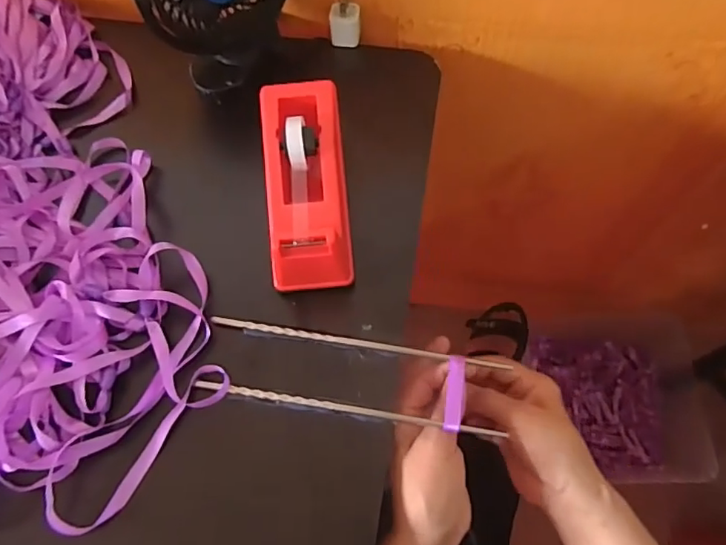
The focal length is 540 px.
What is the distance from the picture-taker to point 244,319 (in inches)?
16.32

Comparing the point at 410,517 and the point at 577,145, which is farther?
the point at 577,145

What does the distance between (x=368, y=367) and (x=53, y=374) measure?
22.2 cm

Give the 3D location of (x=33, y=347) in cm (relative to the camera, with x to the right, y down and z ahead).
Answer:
(-23.8, 5.4, 39.3)

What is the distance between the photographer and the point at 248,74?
494 mm

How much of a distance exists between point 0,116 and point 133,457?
314 millimetres

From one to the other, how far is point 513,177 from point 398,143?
29.1 centimetres

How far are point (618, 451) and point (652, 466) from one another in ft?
0.24

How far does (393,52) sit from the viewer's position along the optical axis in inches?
20.88

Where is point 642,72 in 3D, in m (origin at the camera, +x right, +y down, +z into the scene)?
(0.279, -0.200, 0.541)

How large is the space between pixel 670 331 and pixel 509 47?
74.3 centimetres

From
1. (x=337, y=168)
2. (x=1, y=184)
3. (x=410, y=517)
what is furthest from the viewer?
(x=1, y=184)

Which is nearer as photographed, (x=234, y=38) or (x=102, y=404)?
(x=102, y=404)

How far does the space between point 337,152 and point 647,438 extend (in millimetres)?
967

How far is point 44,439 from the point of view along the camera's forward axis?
0.37 m

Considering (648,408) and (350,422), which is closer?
(350,422)

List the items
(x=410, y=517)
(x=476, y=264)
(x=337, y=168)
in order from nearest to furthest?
(x=410, y=517) < (x=337, y=168) < (x=476, y=264)

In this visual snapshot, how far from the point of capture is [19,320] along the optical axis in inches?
15.63

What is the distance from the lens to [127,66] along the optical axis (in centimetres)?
52.9

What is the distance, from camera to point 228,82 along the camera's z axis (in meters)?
0.49

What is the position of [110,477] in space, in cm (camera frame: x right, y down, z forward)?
(-17.3, 14.0, 37.3)

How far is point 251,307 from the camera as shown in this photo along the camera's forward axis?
42.1 cm

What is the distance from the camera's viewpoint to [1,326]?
0.40 m
